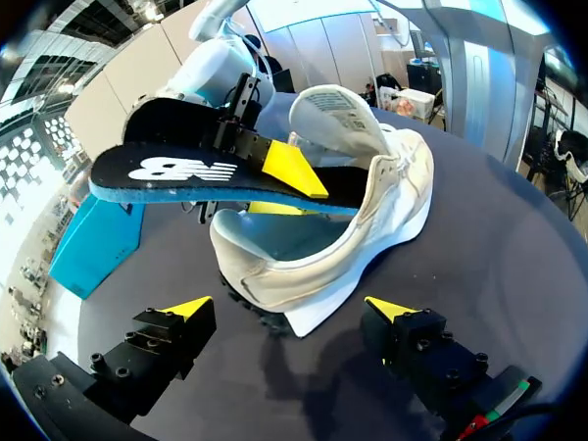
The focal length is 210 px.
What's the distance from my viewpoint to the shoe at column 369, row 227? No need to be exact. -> 0.14m
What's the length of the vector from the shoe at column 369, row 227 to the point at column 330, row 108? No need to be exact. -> 0.09m
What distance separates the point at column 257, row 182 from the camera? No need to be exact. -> 0.10m
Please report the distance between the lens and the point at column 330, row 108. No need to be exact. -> 0.14m
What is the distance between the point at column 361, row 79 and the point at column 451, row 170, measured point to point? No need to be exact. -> 2.70m
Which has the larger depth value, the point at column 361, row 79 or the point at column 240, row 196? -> the point at column 361, row 79
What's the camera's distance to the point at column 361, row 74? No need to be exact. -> 2.12m
